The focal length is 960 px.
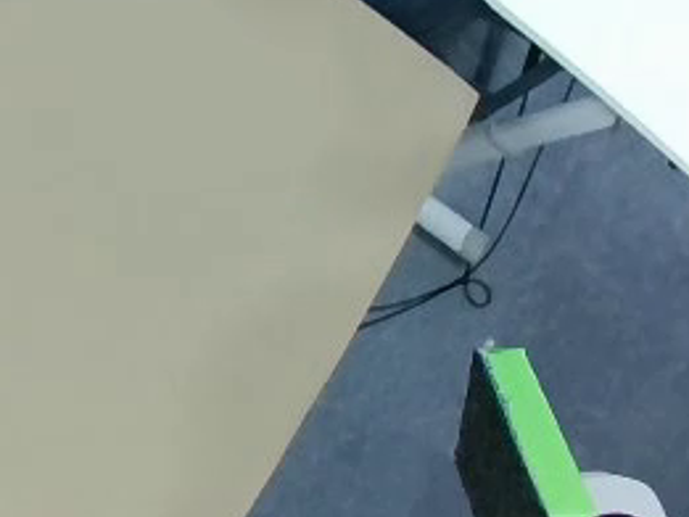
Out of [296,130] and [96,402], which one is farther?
[296,130]

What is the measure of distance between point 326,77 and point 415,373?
3.489 feet

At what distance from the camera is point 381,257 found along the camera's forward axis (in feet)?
2.530

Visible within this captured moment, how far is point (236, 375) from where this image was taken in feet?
2.360

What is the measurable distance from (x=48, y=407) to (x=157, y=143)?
211 mm

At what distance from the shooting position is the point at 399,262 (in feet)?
5.723

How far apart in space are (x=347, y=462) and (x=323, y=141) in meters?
1.044

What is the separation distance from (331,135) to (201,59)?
120 mm

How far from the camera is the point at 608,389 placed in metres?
1.920

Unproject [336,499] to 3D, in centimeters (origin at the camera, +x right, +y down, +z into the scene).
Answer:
(-0.4, 43.1, 168.3)

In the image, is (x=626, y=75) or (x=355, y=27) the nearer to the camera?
(x=355, y=27)

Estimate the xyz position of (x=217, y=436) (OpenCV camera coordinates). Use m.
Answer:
(-0.092, 0.135, 0.712)

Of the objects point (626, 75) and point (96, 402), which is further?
point (626, 75)

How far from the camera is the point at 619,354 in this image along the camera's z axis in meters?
1.934

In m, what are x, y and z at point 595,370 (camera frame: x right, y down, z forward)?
(0.513, 0.234, 1.908)

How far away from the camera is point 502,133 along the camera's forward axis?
4.411 ft

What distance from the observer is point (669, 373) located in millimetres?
1988

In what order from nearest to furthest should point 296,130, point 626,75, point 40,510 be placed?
1. point 40,510
2. point 296,130
3. point 626,75

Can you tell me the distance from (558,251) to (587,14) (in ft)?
3.407

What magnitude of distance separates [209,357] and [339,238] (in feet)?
0.455

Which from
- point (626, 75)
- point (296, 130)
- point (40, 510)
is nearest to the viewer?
point (40, 510)

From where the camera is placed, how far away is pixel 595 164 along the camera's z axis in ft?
6.337

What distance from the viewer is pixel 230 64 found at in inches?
28.57
